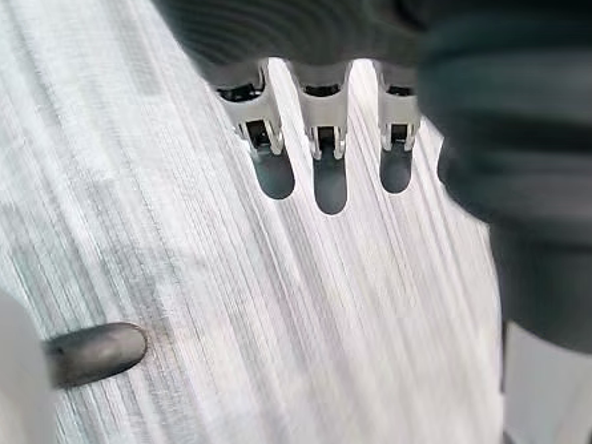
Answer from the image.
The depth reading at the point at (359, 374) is 59 centimetres.
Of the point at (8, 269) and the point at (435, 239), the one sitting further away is the point at (435, 239).
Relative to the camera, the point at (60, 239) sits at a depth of 50 centimetres.
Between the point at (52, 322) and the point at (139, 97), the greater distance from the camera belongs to the point at (139, 97).
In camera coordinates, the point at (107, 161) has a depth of 53 centimetres.
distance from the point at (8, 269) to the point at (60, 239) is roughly 6 centimetres
